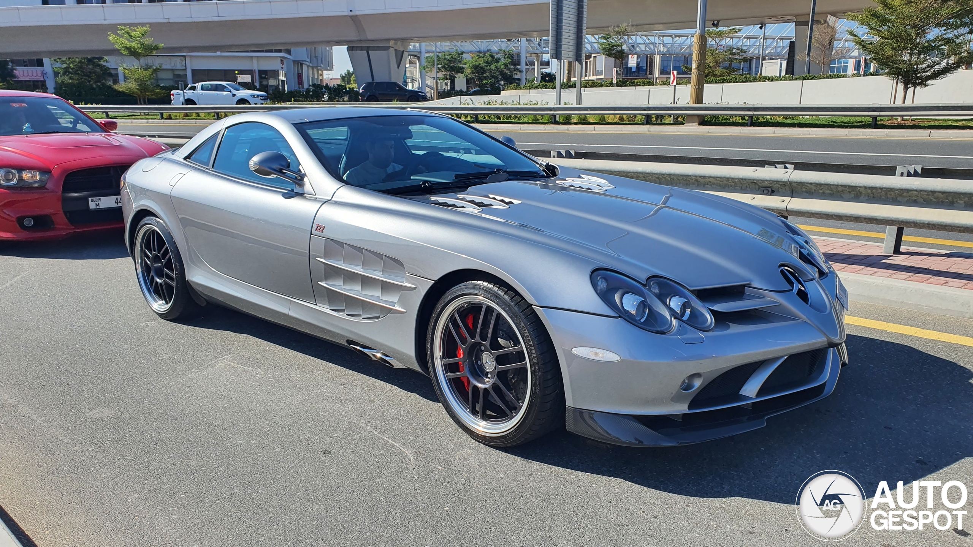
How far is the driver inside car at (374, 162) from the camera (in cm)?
402.3
